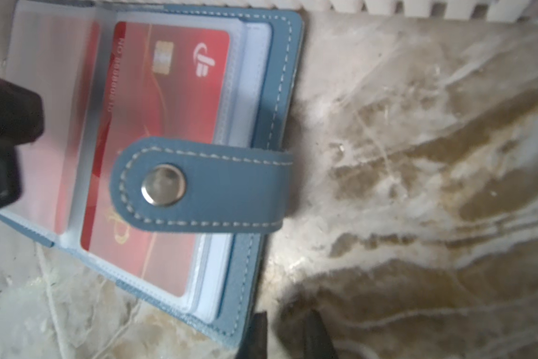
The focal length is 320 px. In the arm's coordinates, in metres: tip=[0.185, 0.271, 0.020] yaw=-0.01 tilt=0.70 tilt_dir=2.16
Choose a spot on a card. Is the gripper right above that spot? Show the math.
Card: at (168, 61)
Where the gripper would land: (289, 322)
Offset right in the picture ≈ -0.041 m
Offset up in the picture ≈ 0.082 m
Picture right, in the arm's axes = (cos(yaw), sin(yaw)) = (cos(-0.01), sin(-0.01)) = (1.000, -0.010)
Picture up, in the arm's axes = (-sin(yaw), cos(yaw)) = (0.010, 1.000)
Move = offset right × picture right + offset up × picture up = -0.041 × (1.000, -0.010) + 0.082 × (0.010, 1.000) = (-0.040, 0.082) m
New position = tip + move = (0.185, 0.271) + (-0.040, 0.082) = (0.145, 0.353) m
Distance to move = √((-0.040)² + 0.082²) = 0.091 m
Lined up (within 0.02 m)? 0.091 ≥ 0.02, so no
